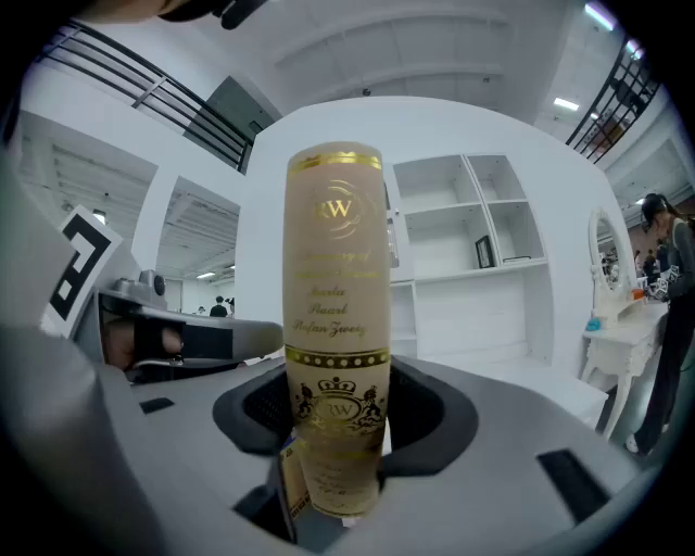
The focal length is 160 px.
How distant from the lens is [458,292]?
821 millimetres

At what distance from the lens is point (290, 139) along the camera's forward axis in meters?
1.569

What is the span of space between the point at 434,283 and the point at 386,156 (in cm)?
100.6

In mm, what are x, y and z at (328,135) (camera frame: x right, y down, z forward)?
(-195, -1423, 1350)

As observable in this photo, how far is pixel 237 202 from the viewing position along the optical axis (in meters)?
1.647

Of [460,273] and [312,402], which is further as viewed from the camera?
[460,273]

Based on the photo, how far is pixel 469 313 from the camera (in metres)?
0.783

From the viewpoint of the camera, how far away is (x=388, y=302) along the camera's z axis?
0.081 m

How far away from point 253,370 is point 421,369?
0.087 meters

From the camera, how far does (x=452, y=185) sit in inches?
34.65

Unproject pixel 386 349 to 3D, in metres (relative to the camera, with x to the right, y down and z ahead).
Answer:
(0.019, 0.037, 0.077)

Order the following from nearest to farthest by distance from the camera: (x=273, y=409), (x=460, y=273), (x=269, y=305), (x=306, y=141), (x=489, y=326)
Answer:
(x=273, y=409) → (x=460, y=273) → (x=489, y=326) → (x=269, y=305) → (x=306, y=141)

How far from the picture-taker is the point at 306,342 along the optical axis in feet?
0.230

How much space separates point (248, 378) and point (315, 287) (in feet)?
0.181

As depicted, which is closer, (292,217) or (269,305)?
(292,217)

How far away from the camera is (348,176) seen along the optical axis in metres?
0.073

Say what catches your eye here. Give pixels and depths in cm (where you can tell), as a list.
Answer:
- shelf [457,228]: 85.8 cm
- person [668,272]

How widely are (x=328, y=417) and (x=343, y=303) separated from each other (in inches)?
2.29
